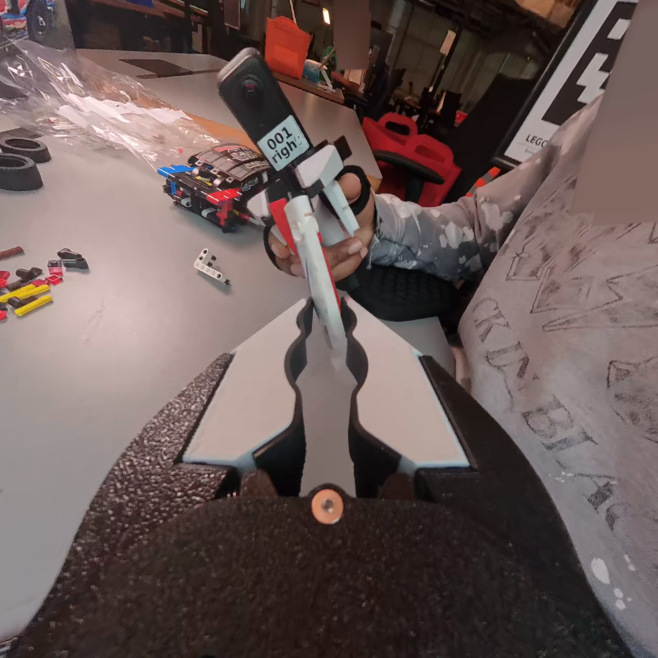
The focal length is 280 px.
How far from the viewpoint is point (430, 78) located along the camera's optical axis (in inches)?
194.57

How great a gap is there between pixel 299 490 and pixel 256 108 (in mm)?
298

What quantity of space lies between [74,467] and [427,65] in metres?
6.918

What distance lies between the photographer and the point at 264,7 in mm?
4429

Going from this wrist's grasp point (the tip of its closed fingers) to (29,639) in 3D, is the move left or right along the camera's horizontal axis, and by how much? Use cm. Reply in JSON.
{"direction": "left", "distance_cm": 4.3}

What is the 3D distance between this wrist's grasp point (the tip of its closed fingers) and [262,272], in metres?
0.195

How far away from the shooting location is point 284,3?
175.33 inches

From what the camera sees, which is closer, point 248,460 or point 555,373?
point 248,460

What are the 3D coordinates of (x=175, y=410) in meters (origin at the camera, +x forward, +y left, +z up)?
(0.075, 0.042, -0.022)

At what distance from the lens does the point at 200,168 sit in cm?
34.1

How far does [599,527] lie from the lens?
0.170m

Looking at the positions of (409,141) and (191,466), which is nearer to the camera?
(191,466)

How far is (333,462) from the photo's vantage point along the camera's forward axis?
0.643 ft

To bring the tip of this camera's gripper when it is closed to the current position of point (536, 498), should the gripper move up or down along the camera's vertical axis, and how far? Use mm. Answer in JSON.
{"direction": "down", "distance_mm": 49}

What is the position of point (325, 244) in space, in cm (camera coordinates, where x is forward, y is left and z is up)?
(25.0, 0.3, 7.6)

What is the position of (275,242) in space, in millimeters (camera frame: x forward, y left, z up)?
(208, 40, 65)

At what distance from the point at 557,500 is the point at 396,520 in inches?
8.34

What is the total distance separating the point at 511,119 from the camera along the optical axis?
89.0 cm

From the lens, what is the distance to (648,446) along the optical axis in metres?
0.153

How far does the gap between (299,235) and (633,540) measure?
0.820ft

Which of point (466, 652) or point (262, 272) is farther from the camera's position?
point (262, 272)

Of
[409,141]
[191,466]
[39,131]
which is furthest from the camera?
[409,141]

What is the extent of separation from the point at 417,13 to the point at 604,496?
702.6 centimetres

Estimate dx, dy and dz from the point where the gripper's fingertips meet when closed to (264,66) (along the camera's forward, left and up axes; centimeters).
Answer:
(6.2, 5.0, 19.0)

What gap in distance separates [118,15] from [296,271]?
3968 mm

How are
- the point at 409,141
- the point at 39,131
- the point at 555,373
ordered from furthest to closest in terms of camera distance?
the point at 409,141 → the point at 39,131 → the point at 555,373

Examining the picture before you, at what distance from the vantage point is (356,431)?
0.072 m
